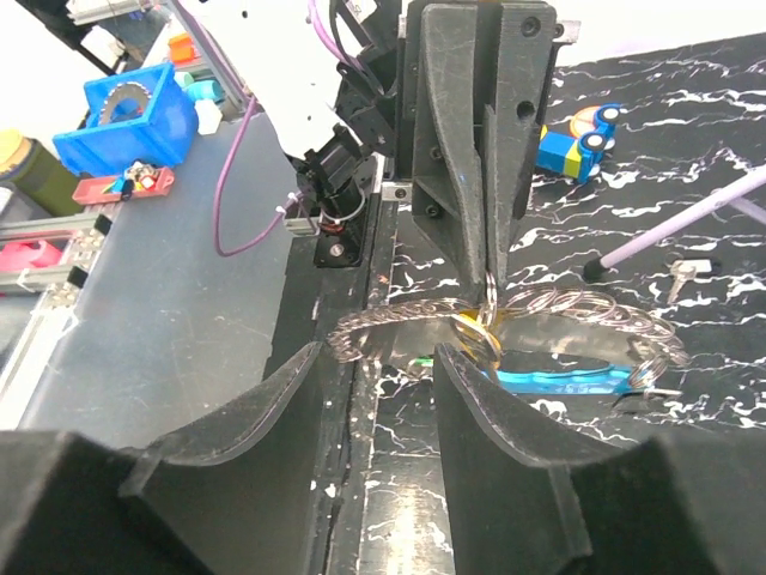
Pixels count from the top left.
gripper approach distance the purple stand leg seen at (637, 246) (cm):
26.2
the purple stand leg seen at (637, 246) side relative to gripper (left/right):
right
